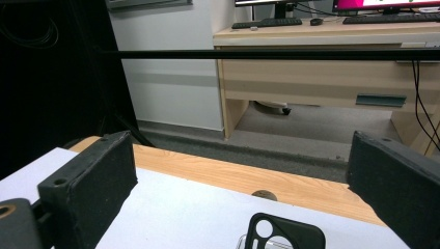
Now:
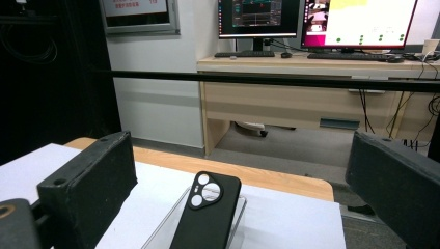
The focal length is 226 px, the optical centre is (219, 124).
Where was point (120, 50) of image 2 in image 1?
[127, 27]
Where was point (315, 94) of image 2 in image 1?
[353, 68]
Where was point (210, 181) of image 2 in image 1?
[275, 232]
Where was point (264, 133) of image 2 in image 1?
[286, 111]
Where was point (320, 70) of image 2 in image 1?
[361, 37]
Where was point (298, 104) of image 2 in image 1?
[331, 79]
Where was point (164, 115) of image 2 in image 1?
[179, 97]
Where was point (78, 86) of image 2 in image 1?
[85, 70]
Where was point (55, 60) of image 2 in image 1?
[58, 43]
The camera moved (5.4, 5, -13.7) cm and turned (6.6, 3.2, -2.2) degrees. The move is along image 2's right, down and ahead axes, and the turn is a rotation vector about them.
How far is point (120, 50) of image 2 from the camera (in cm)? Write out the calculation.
In image 1: (127, 27)
Lens distortion: small
With the camera's turn undone = (127, 27) rotated by (-6.6, -3.2, 2.2) degrees = (119, 51)
Parallax in x = 119 - 120 = -1 px, too small to triangulate
Depth ≈ 169.2 cm
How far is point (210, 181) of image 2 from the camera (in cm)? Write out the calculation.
In image 1: (275, 232)
Lens distortion: small
With the camera's turn undone = (275, 232) rotated by (-6.6, -3.2, 2.2) degrees = (260, 266)
Parallax in y = 266 - 181 = 85 px
Pixels from centre = 266 - 124 = 142 px
Depth = (focal length × move down - pixels from centre × move ahead) / parallax = (226 × 5 - 142 × (-13.7)) / 85 = (1130 - (-1945.4)) / 85 = 3075.4 / 85 = 36.2 cm
